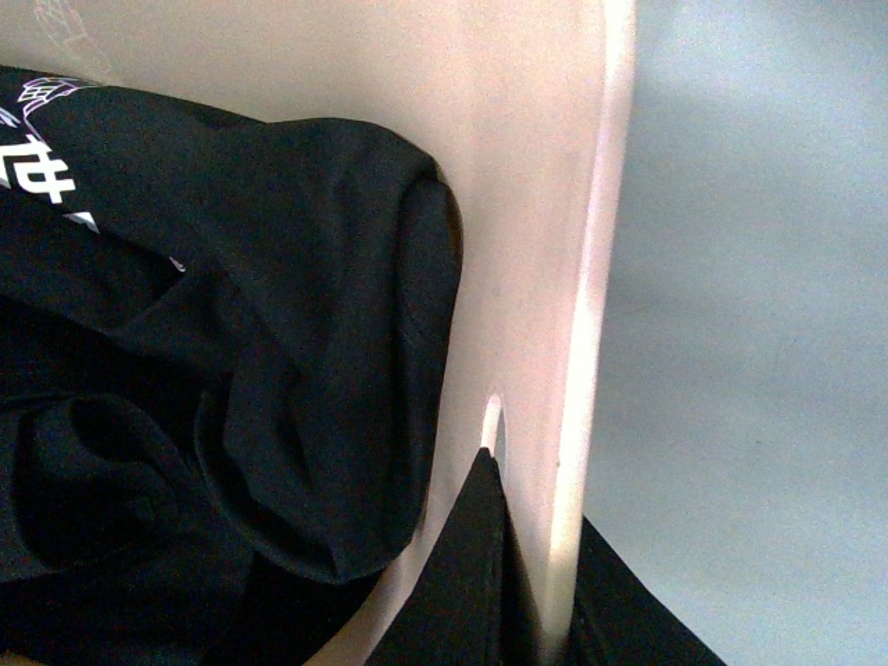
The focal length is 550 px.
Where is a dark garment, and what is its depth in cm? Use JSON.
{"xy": [183, 391], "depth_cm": 24.5}
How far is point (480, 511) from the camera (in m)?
0.078
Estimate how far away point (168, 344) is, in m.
0.234
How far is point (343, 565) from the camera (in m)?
0.197
